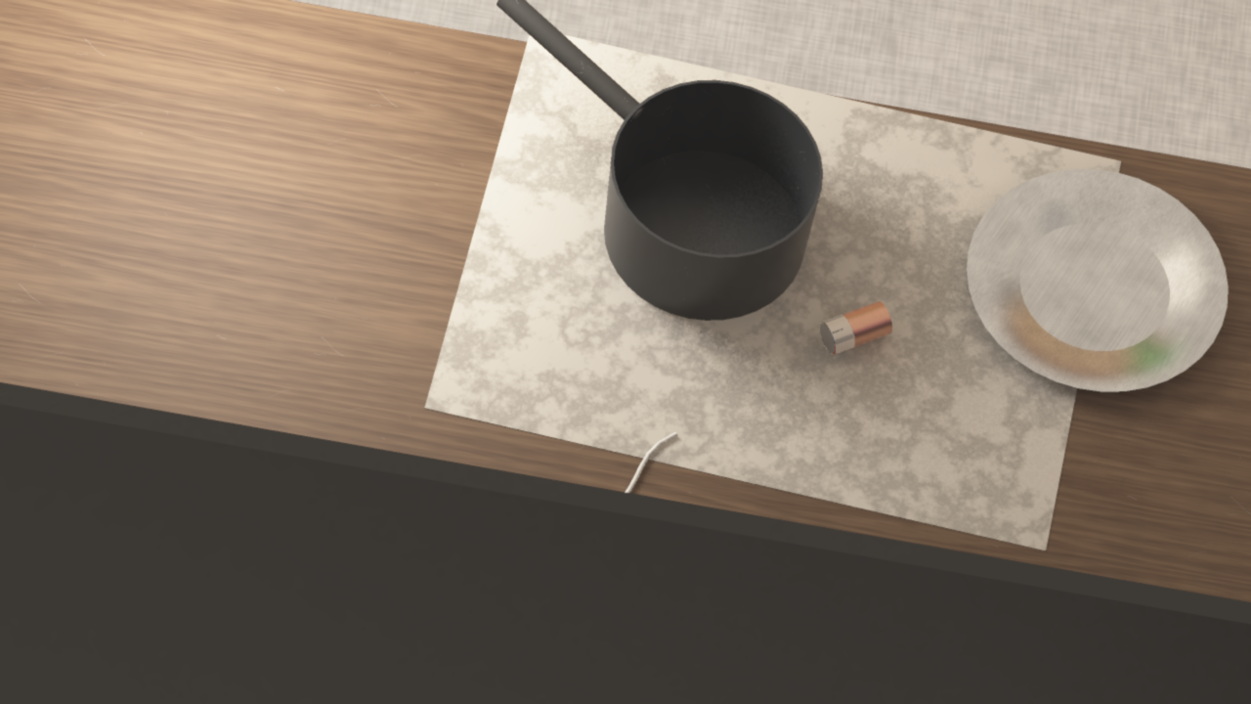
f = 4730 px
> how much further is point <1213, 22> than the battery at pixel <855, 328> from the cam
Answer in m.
1.1 m
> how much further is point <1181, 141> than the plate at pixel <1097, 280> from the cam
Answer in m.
0.9 m
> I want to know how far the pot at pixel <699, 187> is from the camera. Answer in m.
4.5 m
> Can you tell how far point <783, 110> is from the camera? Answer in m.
4.5 m
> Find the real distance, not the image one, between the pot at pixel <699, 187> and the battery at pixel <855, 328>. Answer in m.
0.2 m
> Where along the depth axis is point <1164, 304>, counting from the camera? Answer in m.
4.5 m
